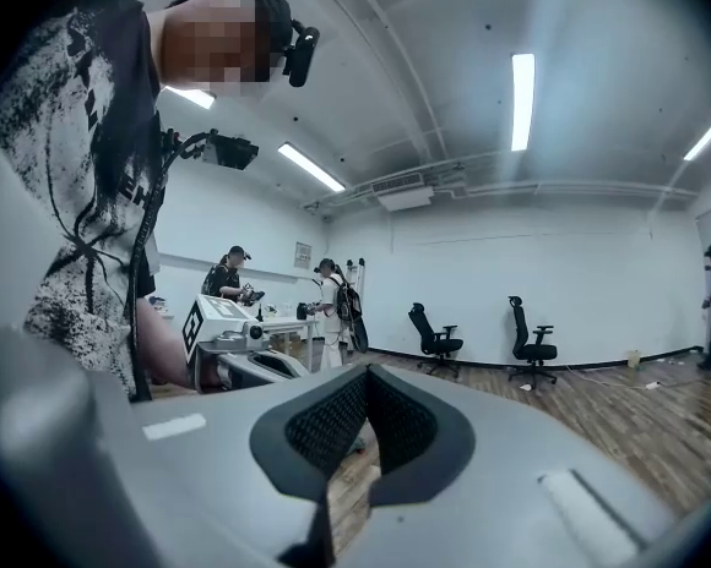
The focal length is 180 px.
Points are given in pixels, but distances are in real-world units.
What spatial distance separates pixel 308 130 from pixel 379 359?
3.839 m

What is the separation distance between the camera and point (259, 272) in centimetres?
320.2

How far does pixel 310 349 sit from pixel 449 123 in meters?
3.630

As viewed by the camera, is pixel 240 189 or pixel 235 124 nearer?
pixel 235 124

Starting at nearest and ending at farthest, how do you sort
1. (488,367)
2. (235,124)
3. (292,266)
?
1. (235,124)
2. (488,367)
3. (292,266)

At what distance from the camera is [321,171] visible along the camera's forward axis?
2.343 m

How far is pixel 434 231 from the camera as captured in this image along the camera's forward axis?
10.209 ft

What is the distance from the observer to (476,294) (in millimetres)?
2628

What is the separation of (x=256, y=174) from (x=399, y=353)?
4.099 m

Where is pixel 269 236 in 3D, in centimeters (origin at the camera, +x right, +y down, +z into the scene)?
(-164.2, -88.0, 330.5)

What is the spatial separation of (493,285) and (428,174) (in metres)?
2.107

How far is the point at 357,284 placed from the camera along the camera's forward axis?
149.48 inches

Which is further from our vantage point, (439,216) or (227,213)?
(439,216)

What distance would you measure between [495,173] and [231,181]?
431.9 centimetres

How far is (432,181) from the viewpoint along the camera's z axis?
2.641 meters

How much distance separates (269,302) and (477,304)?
366.2 cm

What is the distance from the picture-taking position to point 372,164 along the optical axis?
2890 mm

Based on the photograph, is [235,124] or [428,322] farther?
[428,322]

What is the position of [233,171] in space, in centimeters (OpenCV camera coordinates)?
(-213.3, -189.8, 260.0)

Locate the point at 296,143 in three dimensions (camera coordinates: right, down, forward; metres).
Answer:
(-0.895, -2.023, 2.250)

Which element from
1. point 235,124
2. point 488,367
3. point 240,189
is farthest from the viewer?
point 240,189

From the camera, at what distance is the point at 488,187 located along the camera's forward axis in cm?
214.9

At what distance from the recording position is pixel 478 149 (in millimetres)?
2157
